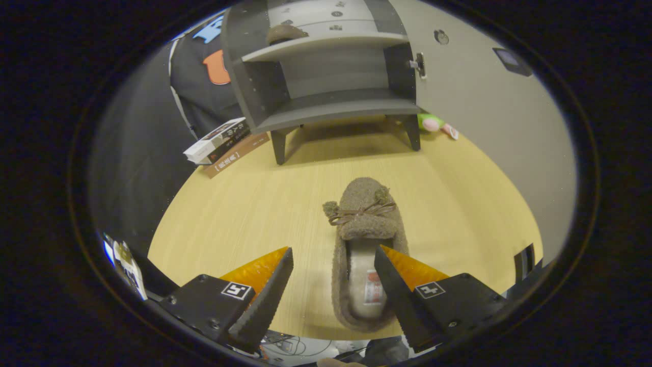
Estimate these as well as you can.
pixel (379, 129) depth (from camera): 19.7 inches.
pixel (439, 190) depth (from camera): 10.3 inches.
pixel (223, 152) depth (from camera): 19.3 inches.
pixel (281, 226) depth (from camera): 10.9 inches.
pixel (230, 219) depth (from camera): 11.9 inches.
